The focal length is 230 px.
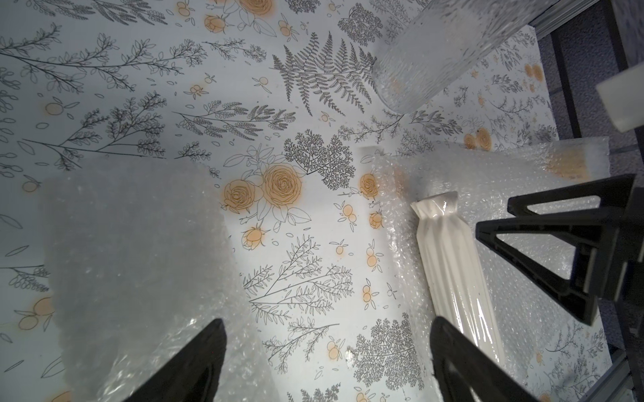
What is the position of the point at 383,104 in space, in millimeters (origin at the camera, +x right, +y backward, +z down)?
(78, -299, -118)

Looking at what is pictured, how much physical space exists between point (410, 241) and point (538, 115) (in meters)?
0.453

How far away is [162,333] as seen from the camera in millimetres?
113

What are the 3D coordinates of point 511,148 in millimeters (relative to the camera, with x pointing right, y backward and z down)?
(341, -414, -89)

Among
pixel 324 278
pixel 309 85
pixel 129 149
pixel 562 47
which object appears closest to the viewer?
pixel 129 149

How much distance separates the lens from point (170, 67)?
200mm

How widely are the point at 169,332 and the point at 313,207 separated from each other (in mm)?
150

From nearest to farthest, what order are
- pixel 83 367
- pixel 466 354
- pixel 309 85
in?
pixel 466 354 < pixel 83 367 < pixel 309 85

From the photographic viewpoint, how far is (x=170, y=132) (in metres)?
0.192

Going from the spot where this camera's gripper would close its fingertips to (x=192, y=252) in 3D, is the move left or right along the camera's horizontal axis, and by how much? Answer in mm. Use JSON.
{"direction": "left", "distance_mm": 77}

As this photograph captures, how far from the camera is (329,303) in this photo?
0.229m

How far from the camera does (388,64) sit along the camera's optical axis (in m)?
0.268

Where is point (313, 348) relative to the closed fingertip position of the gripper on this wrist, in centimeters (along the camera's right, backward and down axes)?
(-1.1, -12.1, 8.3)

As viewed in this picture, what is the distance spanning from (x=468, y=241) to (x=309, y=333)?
189 millimetres

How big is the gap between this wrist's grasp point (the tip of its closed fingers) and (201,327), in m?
0.076

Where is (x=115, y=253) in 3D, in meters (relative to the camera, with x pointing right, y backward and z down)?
(-0.103, -0.111, 0.025)

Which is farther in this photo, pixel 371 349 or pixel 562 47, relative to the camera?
pixel 562 47

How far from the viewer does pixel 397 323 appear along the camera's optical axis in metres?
0.260

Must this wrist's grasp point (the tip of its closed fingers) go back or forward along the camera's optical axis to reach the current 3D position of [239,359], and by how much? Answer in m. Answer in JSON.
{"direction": "forward", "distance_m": 0.042}

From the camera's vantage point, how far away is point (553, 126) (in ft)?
1.640

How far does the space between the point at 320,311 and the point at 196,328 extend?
5.00 inches

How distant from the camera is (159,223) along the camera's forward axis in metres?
0.123

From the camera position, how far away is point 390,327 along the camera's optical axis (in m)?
0.255

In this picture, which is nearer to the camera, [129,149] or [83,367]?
[83,367]

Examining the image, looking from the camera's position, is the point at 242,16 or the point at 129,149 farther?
the point at 242,16

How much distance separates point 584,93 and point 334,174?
68.2 centimetres

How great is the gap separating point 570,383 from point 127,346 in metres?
0.629
